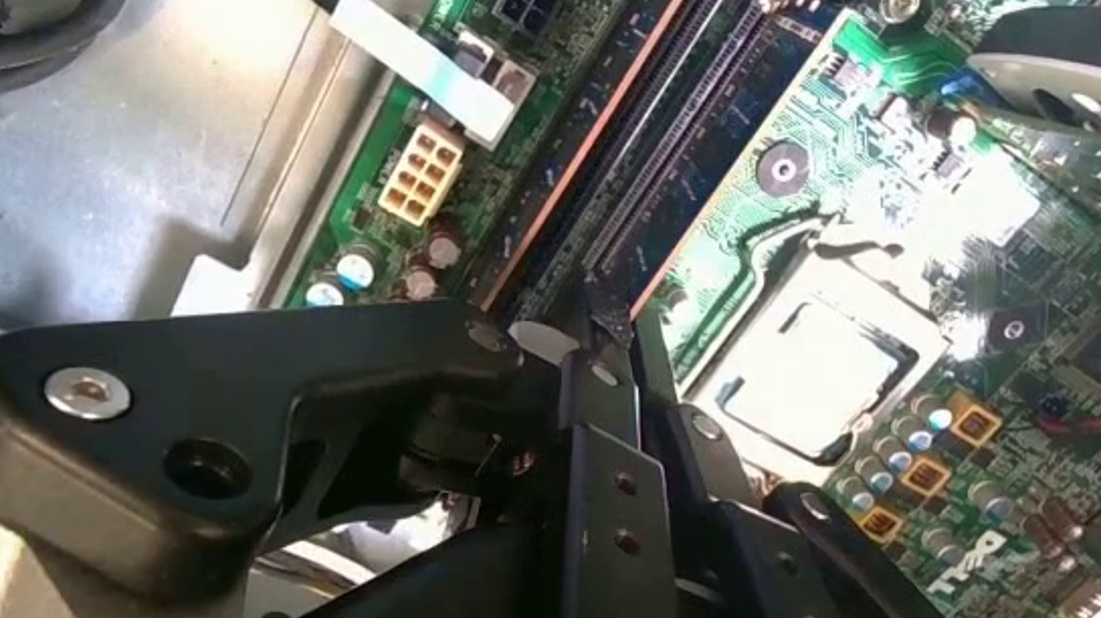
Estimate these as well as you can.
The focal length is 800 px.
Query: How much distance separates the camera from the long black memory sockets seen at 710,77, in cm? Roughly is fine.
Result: 16
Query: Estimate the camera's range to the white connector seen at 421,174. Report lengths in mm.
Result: 159
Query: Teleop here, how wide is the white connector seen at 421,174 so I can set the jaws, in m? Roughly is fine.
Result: 0.01
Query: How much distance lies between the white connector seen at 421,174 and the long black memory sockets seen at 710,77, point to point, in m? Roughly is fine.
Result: 0.06
